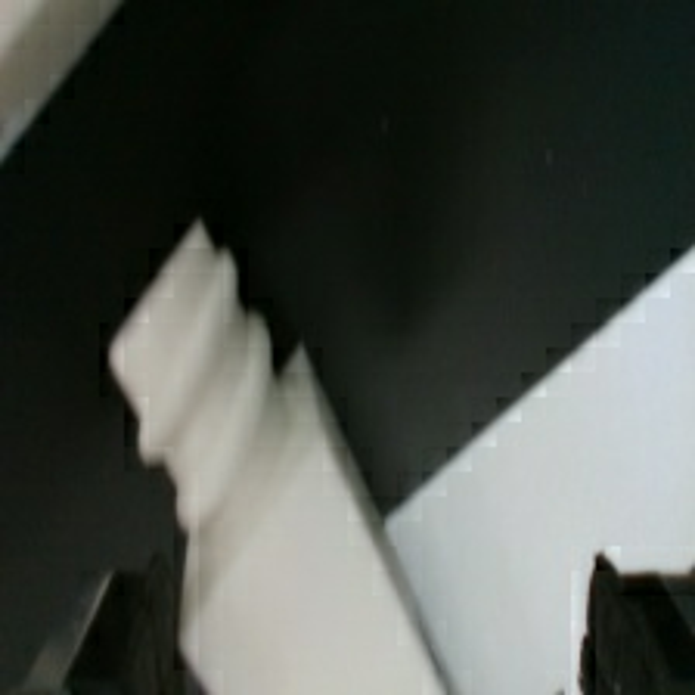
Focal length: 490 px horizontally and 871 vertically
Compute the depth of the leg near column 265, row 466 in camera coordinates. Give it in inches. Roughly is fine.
about 3 inches
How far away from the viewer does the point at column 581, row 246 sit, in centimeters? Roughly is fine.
about 12 centimeters
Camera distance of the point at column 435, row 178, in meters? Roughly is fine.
about 0.11 meters
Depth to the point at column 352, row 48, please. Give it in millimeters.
about 104 millimeters
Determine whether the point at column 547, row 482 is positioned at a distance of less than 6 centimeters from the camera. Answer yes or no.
no
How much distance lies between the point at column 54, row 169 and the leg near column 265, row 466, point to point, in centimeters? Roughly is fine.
about 5 centimeters
